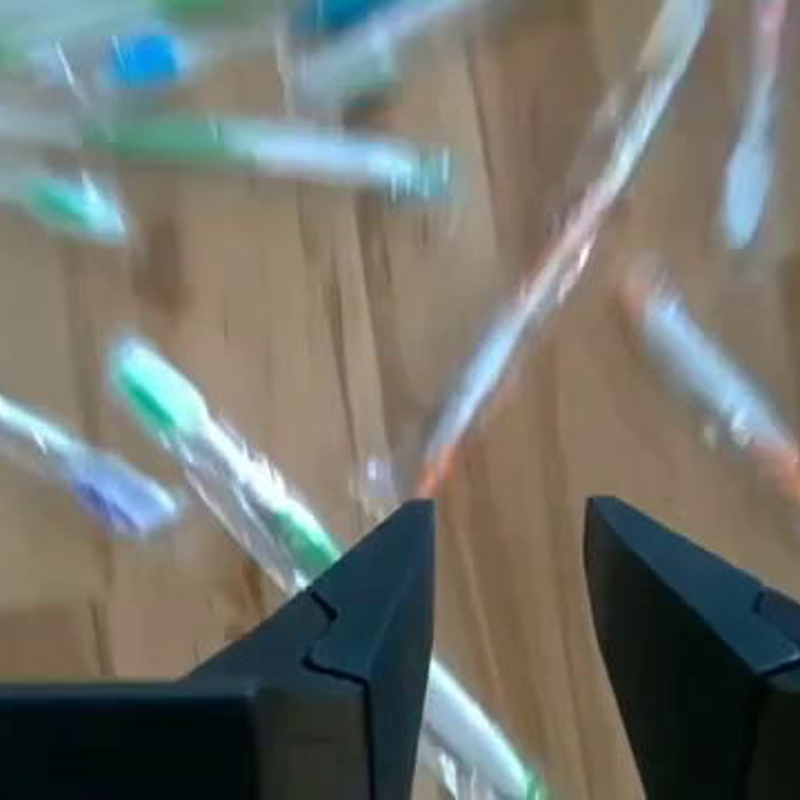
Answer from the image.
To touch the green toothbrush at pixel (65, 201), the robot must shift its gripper 5 inches left, 1 inch up and 5 inches forward.
